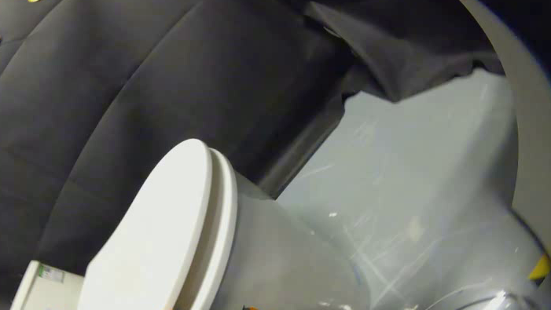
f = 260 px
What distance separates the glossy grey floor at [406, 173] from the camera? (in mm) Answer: Around 528 mm.
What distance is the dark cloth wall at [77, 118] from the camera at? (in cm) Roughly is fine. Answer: Around 52 cm.
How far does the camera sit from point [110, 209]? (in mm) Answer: Around 603 mm.
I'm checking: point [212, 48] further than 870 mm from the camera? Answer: No.
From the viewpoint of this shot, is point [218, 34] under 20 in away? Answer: No.
